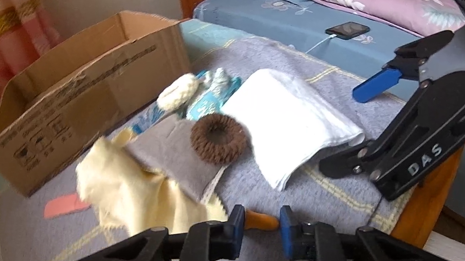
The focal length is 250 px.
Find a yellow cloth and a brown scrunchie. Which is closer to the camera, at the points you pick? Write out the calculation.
Yellow cloth: at (138, 199), depth ≈ 14.9 cm
Brown scrunchie: at (217, 138), depth ≈ 19.7 cm
Depths: 14.9 < 19.7
Closer: yellow cloth
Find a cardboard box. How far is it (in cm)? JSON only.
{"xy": [83, 87], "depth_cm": 19.1}
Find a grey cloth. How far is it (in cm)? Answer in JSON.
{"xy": [162, 147], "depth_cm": 18.2}
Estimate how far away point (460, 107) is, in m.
0.099
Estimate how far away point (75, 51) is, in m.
0.332
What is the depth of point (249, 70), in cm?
29.8
